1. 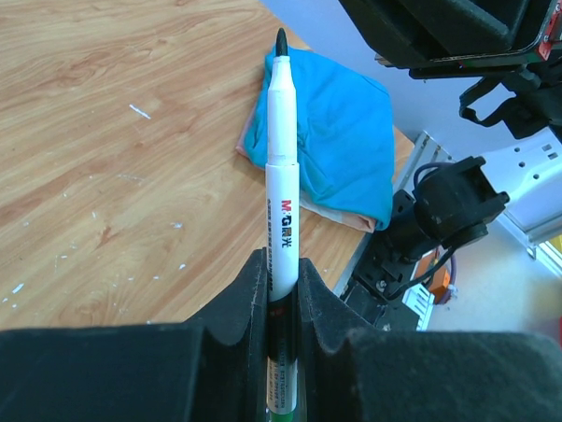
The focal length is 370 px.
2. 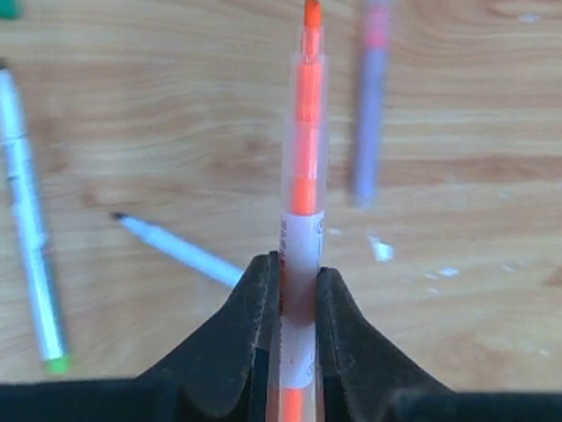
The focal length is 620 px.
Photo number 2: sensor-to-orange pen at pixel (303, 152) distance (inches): 5.0
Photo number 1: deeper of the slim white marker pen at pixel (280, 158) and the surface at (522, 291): surface at (522, 291)
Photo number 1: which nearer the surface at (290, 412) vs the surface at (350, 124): surface at (290, 412)
